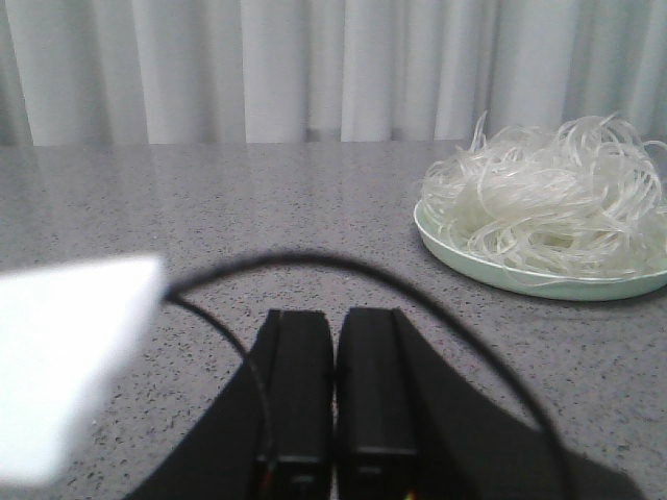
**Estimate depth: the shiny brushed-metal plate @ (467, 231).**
The camera can't see the shiny brushed-metal plate from here.

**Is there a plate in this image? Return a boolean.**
True

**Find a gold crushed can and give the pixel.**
I don't see any gold crushed can in this image.

